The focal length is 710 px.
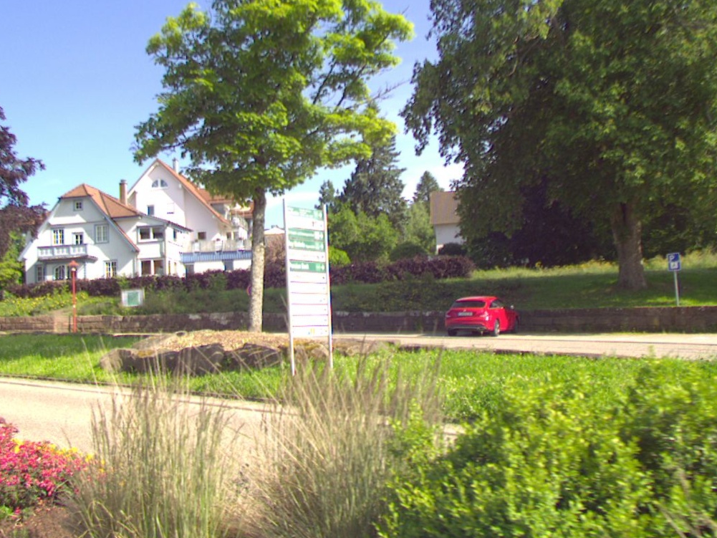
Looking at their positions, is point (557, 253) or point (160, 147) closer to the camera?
point (160, 147)

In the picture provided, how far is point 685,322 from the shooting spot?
2701 centimetres

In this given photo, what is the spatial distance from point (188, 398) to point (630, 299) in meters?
23.5

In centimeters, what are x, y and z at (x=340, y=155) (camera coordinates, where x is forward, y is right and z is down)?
(1555, -43, -236)

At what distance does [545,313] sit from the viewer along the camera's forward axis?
29715mm

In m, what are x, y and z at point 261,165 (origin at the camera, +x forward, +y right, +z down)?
(13.76, -1.90, -1.94)

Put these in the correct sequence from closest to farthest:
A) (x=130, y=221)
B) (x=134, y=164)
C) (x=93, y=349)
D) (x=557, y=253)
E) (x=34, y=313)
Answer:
(x=134, y=164) < (x=93, y=349) < (x=34, y=313) < (x=130, y=221) < (x=557, y=253)

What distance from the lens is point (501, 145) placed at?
32377 millimetres

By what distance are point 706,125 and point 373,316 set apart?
14730 mm

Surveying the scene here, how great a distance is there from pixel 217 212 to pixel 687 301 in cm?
5324

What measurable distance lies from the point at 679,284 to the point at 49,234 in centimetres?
4417

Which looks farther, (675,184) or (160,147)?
(675,184)

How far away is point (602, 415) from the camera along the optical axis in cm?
765

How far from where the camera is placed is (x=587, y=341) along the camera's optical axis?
2340 cm

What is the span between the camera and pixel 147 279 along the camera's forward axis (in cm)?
4879

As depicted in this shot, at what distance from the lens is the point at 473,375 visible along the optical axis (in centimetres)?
1001

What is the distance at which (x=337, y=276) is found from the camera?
4749 cm

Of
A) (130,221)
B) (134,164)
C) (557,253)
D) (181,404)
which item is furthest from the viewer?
(557,253)

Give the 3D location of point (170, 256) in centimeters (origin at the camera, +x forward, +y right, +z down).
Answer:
(5463, -1476, -102)

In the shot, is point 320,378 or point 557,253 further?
point 557,253

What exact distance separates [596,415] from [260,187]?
347 inches

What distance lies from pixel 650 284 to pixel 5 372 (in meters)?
26.1

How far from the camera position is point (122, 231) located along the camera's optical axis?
53903 mm
